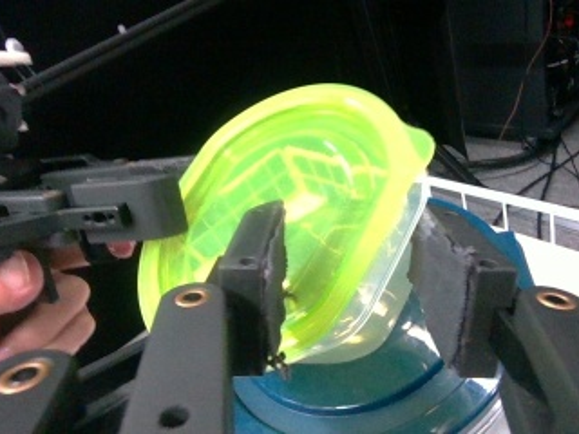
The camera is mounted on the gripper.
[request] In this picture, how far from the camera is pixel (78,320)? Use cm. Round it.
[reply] About 21 centimetres.
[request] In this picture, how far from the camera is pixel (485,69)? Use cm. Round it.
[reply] About 142 centimetres.
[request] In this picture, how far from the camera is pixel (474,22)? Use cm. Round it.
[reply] About 134 centimetres.
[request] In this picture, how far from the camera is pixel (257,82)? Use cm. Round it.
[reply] About 127 centimetres.
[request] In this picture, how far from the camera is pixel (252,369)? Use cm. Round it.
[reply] About 8 centimetres.
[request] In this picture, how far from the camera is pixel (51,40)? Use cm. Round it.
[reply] About 93 centimetres.
